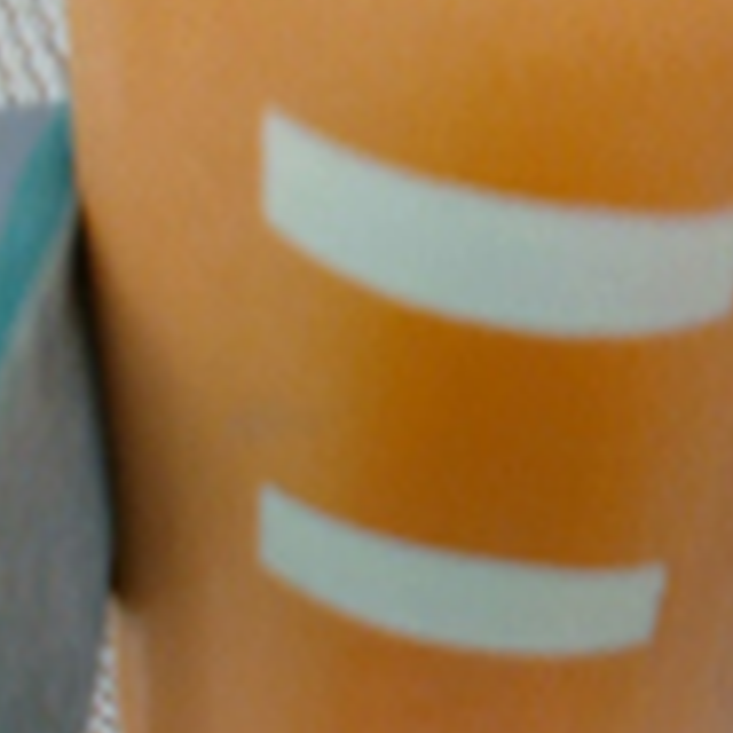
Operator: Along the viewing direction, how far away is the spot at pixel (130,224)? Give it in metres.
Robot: 0.074 m.
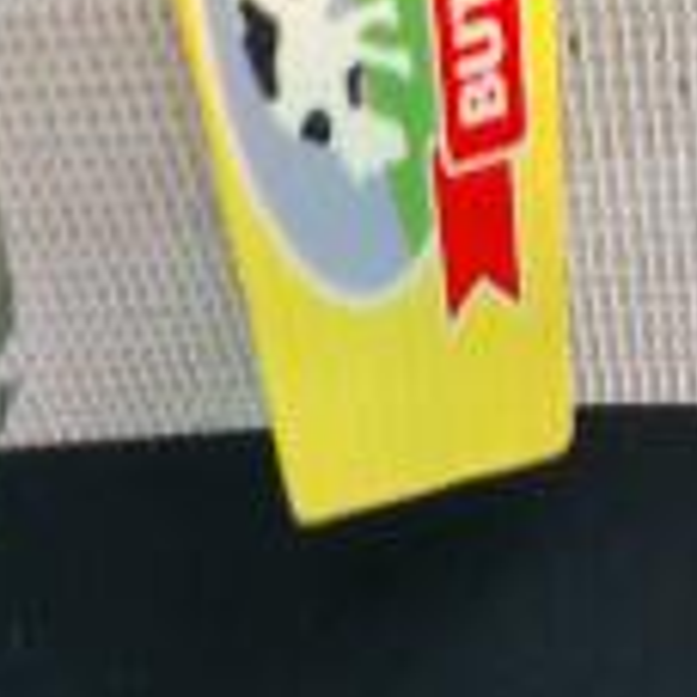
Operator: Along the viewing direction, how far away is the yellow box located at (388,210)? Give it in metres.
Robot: 0.068 m.
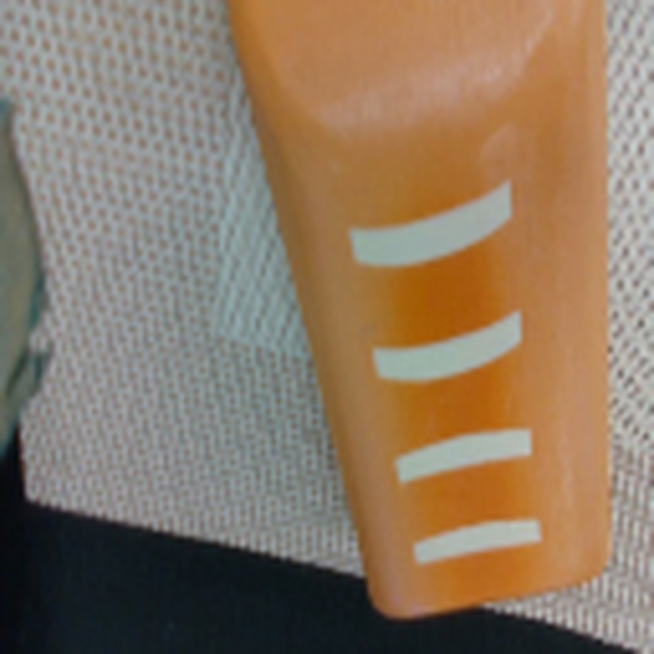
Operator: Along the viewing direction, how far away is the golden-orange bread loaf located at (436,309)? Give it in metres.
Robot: 0.091 m.
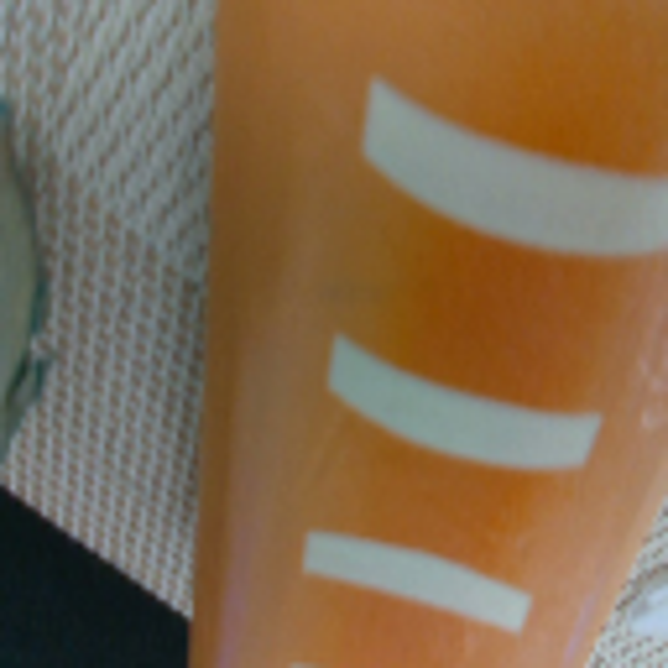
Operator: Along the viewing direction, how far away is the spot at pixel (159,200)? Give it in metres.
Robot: 0.066 m.
